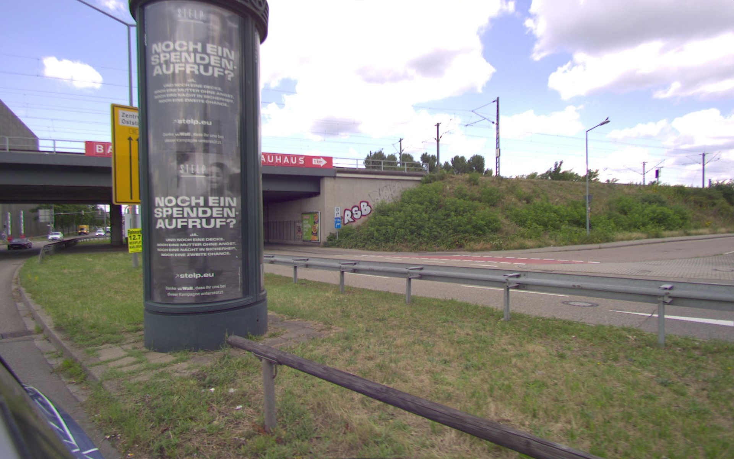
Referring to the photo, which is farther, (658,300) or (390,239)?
(390,239)

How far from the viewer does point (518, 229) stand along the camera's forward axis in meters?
30.0

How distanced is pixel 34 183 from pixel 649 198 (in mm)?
58501

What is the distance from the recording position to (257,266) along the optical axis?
4.87m

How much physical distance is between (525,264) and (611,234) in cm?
1561

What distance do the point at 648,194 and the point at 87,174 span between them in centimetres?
5930

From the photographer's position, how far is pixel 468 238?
27755 mm

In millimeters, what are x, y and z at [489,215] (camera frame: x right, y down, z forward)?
(9697, -914, 28766)

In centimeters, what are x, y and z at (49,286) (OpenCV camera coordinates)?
(-842, 154, 1031)

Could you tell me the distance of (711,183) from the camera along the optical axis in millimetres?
54086

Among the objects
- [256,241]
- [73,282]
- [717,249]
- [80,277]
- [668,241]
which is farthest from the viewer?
[668,241]

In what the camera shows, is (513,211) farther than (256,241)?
Yes

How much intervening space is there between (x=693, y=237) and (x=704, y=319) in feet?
123

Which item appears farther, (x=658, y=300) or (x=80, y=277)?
(x=80, y=277)

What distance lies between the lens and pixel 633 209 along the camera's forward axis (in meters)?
40.1

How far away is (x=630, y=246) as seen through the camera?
1079 inches

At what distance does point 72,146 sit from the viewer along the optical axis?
25921 millimetres

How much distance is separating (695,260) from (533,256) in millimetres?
7442

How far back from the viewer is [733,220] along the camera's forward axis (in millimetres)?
46977

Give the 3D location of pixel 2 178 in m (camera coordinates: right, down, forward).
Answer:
(-24.39, -3.32, 25.92)

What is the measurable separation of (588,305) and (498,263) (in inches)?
469

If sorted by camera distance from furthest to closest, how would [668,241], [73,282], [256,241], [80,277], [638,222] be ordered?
[638,222] → [668,241] → [80,277] → [73,282] → [256,241]

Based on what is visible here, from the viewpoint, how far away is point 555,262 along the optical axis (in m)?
19.5
